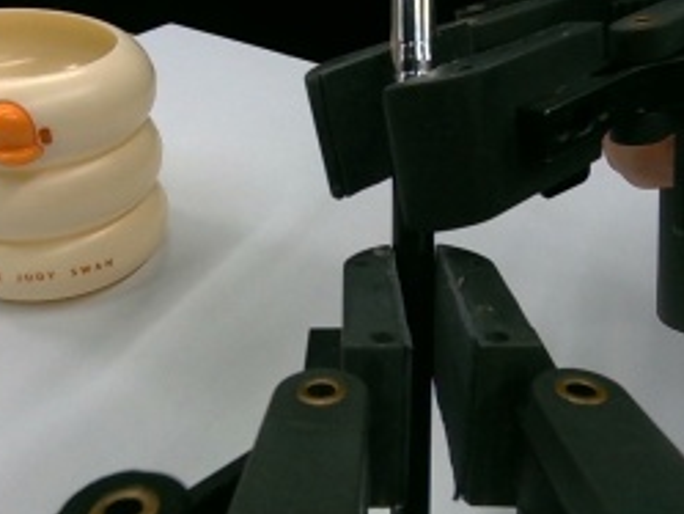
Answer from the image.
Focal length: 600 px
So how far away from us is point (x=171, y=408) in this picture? Roughly 22.8 cm from the viewpoint.
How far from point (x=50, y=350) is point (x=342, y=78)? I'd say 19.1 cm.
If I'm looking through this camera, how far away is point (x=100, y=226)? It's roughly 25.0 cm from the lens.
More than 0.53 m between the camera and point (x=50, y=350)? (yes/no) no
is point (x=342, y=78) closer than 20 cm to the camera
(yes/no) yes
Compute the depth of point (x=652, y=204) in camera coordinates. Around 39.0 cm.
